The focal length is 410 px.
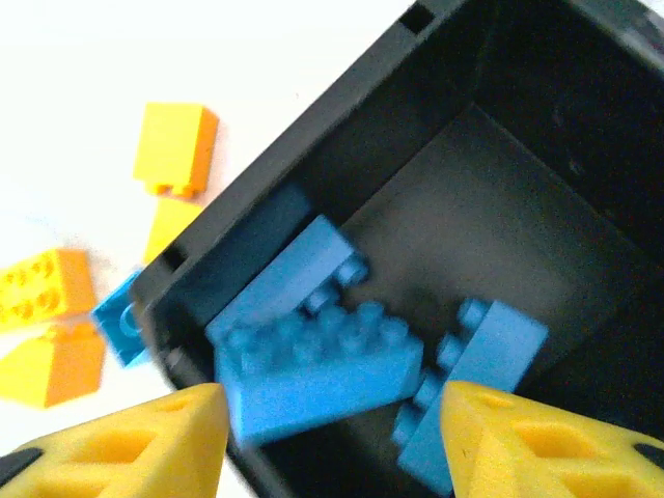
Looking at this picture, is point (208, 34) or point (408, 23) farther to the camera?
point (208, 34)

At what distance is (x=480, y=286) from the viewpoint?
0.166 m

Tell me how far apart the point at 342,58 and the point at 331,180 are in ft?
0.286

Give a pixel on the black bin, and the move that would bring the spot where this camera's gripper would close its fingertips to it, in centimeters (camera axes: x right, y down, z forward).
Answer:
(540, 136), offset (7.8, -7.8, 5.9)

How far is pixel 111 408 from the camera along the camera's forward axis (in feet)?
0.662

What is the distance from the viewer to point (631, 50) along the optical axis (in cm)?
9.3

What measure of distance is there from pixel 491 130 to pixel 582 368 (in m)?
0.099

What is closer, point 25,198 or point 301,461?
point 301,461

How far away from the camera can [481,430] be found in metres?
0.071

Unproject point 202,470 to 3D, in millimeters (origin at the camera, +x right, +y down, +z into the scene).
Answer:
(-24, 42, 77)

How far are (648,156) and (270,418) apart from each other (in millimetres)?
135

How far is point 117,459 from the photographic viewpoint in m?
0.072

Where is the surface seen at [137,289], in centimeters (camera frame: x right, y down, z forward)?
(-5.4, 1.1, 11.6)

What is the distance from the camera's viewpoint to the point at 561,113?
5.15 inches

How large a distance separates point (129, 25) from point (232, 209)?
175 millimetres

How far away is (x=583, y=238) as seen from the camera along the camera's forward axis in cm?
15.9

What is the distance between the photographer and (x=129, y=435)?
0.070 metres
